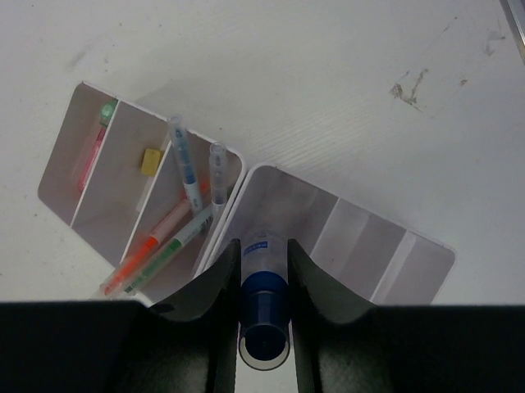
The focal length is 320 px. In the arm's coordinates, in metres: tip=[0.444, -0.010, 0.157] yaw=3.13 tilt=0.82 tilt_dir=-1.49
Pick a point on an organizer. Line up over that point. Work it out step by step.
Organizer: pixel (381, 259)
Going straight down, the gripper lands at: (265, 240)
Gap right in the picture ≈ 0.066 m
Gap up in the picture ≈ -0.022 m
Picture right, in the arm's axes = (cos(yaw), sin(yaw)) = (cos(3.13), sin(3.13)) = (-1.000, 0.012)
Picture up, in the arm's axes = (-sin(yaw), cos(yaw)) = (-0.012, -1.000)
Move = gap right × picture right + gap up × picture up = 0.066 × (-1.000, 0.012) + (-0.022) × (-0.012, -1.000) = (-0.066, 0.023) m
Target = tip + move = (0.444, -0.010) + (-0.066, 0.023) = (0.378, 0.013) m
Distance to move = √((-0.066)² + 0.023²) = 0.070 m
Lined up already (within 0.02 m)? 0.070 ≥ 0.02, so no
